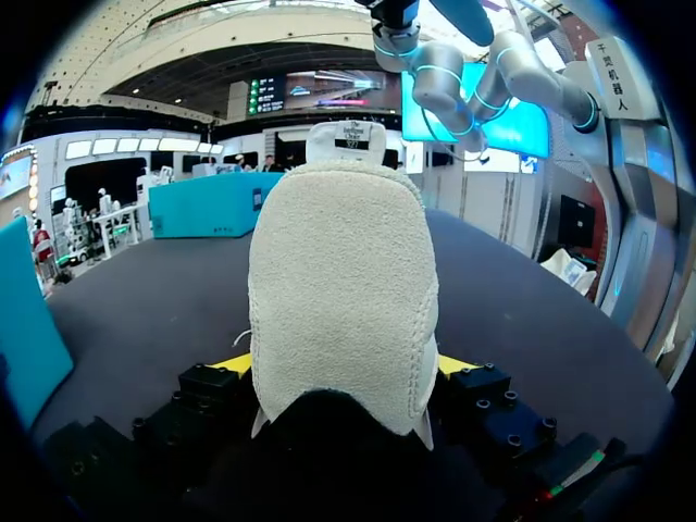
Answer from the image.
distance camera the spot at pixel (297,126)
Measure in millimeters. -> 5015mm.
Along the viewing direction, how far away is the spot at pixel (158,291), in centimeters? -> 22.0cm.
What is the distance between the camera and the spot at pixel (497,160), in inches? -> 120.6in.
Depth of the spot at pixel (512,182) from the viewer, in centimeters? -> 279.2cm.
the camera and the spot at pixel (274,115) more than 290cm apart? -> Yes.
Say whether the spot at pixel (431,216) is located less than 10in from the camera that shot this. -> No.
